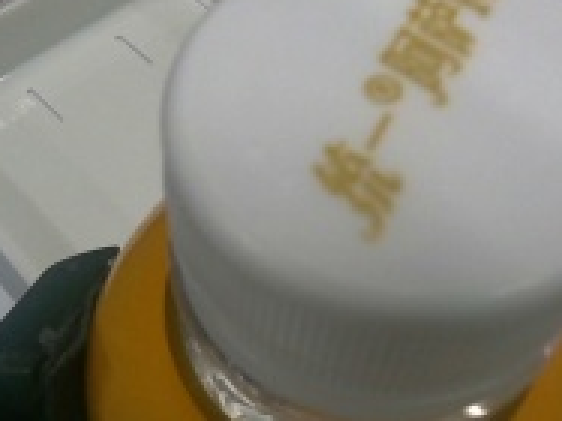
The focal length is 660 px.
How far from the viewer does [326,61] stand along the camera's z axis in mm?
52

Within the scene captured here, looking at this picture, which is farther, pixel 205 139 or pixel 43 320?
pixel 43 320

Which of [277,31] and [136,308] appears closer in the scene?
[277,31]

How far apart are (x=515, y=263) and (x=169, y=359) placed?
0.040 meters

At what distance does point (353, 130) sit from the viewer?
1.92 inches

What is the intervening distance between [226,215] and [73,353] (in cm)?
3.9

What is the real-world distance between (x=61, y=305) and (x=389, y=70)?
0.165 feet

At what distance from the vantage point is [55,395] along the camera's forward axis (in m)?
0.069

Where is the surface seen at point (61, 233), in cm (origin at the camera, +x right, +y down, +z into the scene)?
(-11.0, 1.1, 32.5)

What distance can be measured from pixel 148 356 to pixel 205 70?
0.115 feet

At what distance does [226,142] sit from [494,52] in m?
0.023

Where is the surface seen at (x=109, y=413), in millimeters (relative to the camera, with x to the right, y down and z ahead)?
(-19, 23, 72)

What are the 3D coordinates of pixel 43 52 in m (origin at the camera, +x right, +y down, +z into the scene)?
(-0.142, -0.094, 0.392)

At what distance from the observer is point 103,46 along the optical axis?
39.9cm

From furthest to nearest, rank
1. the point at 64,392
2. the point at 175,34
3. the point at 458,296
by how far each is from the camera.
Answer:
the point at 175,34 > the point at 64,392 > the point at 458,296

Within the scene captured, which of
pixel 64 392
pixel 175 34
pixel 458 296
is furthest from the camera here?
pixel 175 34

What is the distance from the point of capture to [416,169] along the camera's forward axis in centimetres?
4.7

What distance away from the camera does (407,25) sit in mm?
54

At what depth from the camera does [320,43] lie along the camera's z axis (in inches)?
2.07

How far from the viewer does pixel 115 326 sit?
75mm

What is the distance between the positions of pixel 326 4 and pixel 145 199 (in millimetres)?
290

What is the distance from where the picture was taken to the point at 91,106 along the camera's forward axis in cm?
37.1

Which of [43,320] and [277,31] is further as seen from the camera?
[43,320]
